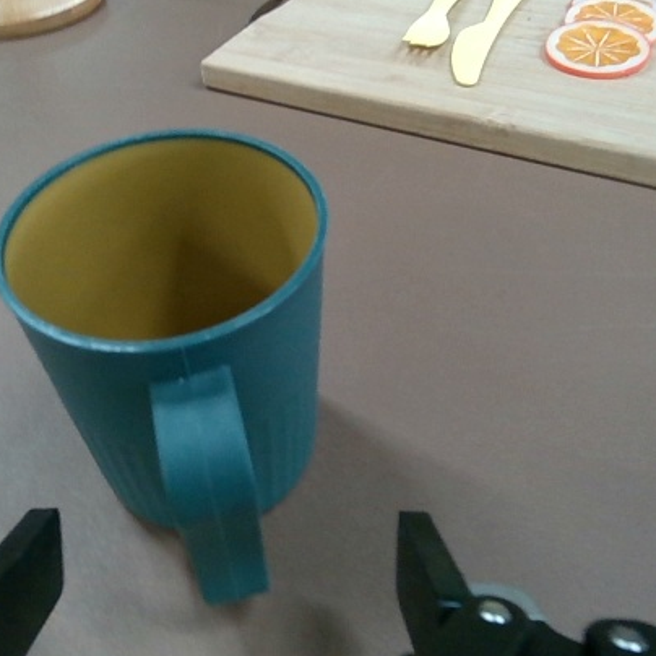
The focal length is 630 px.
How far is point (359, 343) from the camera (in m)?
0.250
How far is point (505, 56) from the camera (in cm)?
38.1
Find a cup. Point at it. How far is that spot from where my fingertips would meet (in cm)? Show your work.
Where the fingertips would meet: pixel (228, 551), depth ≈ 16.4 cm
Cup: pixel (156, 265), depth ≈ 21.3 cm
Ahead = object depth - fingertip depth = 21.3 - 16.4 = 4.9 cm
Right of the fingertips ≈ -2.7 cm
Down from the fingertips ≈ -7.9 cm
Straight-line distance = √(ahead² + right² + down²) = √(4.9² + (-2.7)² + (-7.9)²) = 9.7 cm
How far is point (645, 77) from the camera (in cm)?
35.4
